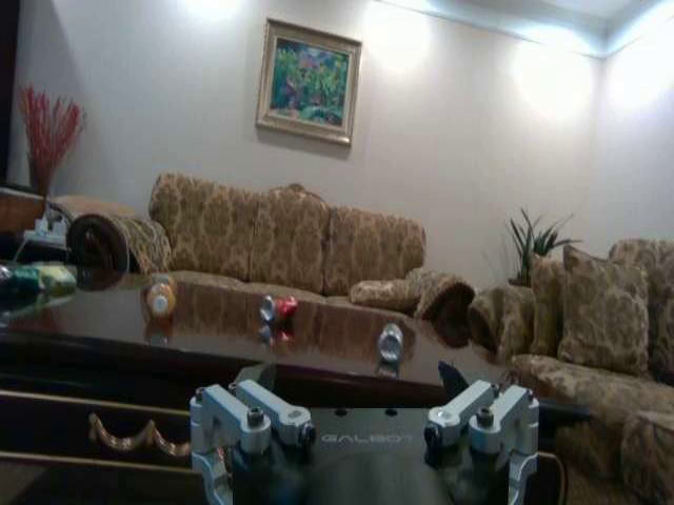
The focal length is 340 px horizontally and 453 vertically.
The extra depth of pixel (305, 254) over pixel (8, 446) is 1.82 m.
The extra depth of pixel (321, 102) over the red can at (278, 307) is 1.81 m.
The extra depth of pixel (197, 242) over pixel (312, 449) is 2.29 m.
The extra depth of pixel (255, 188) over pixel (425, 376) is 1.99 m.
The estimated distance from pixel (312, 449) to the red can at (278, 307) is 0.93 m.
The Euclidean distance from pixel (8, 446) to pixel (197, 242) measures 1.79 m.
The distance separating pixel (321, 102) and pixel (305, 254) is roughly 1.01 m.
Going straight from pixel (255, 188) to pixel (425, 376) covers 2.27 m.
